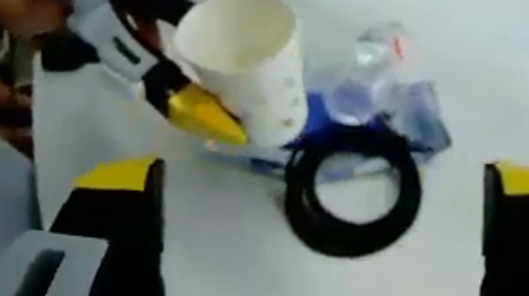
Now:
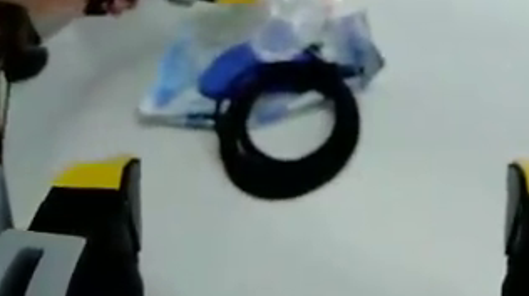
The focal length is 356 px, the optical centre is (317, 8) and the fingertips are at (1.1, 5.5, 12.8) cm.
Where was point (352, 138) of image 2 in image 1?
[412, 210]
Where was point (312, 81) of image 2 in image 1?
[381, 149]
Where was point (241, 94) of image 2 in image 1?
[314, 150]
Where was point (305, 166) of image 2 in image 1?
[366, 231]
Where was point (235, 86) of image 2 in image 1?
[307, 141]
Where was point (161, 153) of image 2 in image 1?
[222, 189]
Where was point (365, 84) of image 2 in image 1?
[429, 158]
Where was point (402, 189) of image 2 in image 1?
[452, 264]
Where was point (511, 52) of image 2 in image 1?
out of view
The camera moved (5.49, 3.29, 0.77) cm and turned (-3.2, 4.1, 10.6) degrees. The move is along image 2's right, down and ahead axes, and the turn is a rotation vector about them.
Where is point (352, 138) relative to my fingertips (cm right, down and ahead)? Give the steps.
Match in image 1: (412, 210)
Lens distortion: too large to triangulate
Estimated depth ≈ 22.7 cm
Right of the camera ≈ 2.4 cm
Down from the camera ≈ 8.8 cm
From the fingertips = (right, down, depth) - fingertips = (2.4, 8.8, 22.7) - (1.1, 5.5, 12.8) = (1.3, 3.3, 9.9) cm
Would closing now pinch that exact spot? no
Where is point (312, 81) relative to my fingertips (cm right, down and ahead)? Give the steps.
Match in image 1: (381, 149)
Lens distortion: too large to triangulate
Estimated depth ≈ 27.3 cm
Right of the camera = (x - centre x) × depth / focal length = (312 - 317) × 27.3 / 356 = -0.4 cm
Down from the camera = (y - centre y) × depth / focal length = (81 - 8) × 27.3 / 356 = 5.6 cm
From the fingertips = (right, down, depth) - fingertips = (-0.4, 5.6, 27.3) - (1.1, 5.5, 12.8) = (-1.5, 0.1, 14.5) cm
Would closing now pinch that exact spot? no
